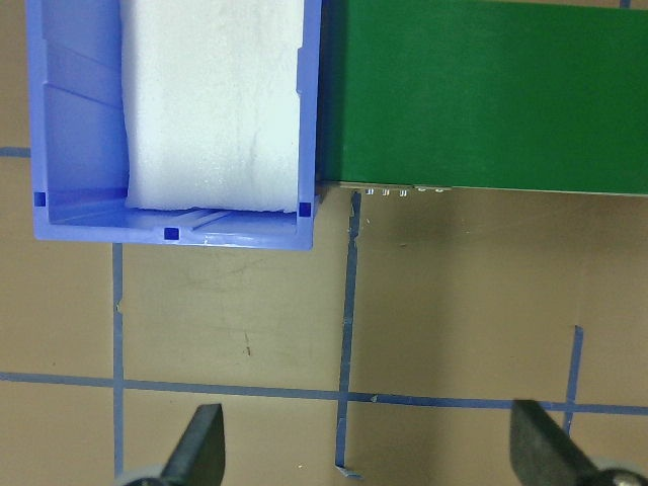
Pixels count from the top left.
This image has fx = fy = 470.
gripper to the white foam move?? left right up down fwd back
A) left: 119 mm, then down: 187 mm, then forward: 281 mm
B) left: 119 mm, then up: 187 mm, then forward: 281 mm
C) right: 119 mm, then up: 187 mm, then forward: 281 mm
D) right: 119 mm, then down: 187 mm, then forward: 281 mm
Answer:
B
